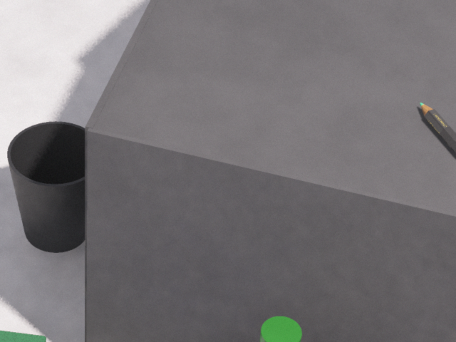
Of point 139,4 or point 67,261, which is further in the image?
point 139,4

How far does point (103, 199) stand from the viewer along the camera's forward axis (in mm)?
1075

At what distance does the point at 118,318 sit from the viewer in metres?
1.165

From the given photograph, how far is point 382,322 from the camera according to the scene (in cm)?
108.6

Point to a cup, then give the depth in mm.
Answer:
[50, 203], 1265 mm

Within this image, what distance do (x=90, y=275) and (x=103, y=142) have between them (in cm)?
14.8

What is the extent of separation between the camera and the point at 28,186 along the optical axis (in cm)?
125.5

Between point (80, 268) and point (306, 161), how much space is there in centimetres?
36.1

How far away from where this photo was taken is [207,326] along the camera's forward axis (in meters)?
1.143

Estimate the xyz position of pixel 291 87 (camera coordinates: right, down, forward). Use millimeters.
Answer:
(49, -64, 1083)

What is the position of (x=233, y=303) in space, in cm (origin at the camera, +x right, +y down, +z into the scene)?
(0.4, 10.4, 111.5)

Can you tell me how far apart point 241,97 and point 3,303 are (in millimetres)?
344

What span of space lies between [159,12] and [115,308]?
24.4 cm

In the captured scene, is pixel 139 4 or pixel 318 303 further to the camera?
pixel 139 4

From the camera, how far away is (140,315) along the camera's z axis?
1.156m

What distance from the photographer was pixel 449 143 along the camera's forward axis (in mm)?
1039

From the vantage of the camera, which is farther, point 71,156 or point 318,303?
point 71,156

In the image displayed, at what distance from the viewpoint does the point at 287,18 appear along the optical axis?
45.10 inches
